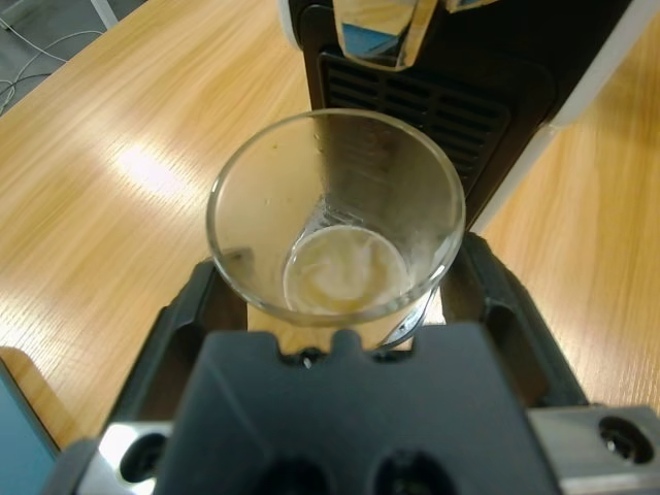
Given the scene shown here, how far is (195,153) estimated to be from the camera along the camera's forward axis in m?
0.240

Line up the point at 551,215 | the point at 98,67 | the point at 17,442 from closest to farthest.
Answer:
1. the point at 17,442
2. the point at 551,215
3. the point at 98,67

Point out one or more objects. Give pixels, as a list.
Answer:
- coffee [345, 270]
- glass [335, 217]
- chrome spout [376, 31]

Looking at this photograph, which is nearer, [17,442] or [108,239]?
[17,442]

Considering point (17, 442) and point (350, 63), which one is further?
point (17, 442)

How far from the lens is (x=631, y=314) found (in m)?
0.179

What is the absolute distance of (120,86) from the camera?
275mm

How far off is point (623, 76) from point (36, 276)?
1.620 ft

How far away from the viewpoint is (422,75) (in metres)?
0.097

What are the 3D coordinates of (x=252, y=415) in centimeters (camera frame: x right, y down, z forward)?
(-1.3, 2.3, 4.7)

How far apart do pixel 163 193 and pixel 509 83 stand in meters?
0.225

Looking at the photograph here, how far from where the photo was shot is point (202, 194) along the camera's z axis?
22.4 cm

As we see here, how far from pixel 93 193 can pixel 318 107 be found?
0.654ft

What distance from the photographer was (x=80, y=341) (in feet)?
0.598

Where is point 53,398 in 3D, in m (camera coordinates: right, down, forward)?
(-0.162, 0.075, 0.170)

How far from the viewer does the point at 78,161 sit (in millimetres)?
240

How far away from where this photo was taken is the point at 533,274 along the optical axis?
0.191m

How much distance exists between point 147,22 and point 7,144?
7.36 inches
